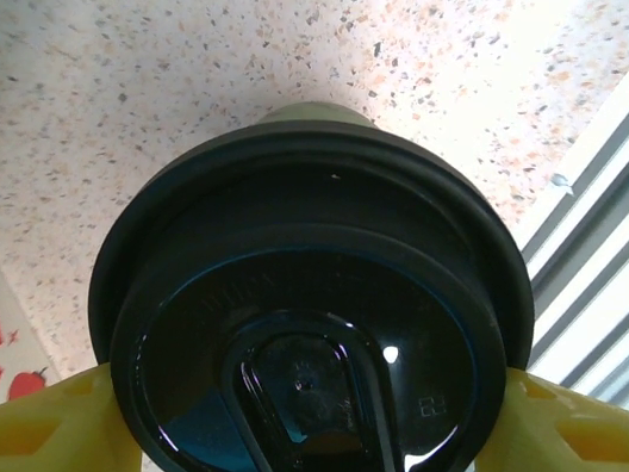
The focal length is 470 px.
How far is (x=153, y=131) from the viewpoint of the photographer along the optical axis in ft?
0.669

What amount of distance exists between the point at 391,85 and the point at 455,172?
119mm

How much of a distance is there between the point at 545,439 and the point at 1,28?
23.1cm

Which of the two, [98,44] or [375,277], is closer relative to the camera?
[375,277]

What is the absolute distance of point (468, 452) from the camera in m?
0.088

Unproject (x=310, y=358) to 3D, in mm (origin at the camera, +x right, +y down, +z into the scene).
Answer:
(-1, 22, 83)

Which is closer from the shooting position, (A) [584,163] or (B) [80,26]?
(B) [80,26]

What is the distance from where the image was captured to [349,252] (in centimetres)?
7.2

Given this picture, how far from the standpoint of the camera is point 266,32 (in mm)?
184

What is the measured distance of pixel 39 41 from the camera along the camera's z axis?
187mm

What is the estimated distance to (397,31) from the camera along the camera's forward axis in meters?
0.183

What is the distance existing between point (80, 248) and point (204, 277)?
0.617 feet

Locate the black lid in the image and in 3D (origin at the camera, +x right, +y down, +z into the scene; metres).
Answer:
[313,297], at (0.000, 0.010, 0.077)

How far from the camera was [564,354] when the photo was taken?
0.256m

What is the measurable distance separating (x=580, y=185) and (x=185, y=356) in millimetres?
213

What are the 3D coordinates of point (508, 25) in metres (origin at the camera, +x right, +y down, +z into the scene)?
(0.076, -0.083, 0.181)

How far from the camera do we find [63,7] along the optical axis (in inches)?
7.10

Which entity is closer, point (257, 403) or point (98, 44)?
point (257, 403)
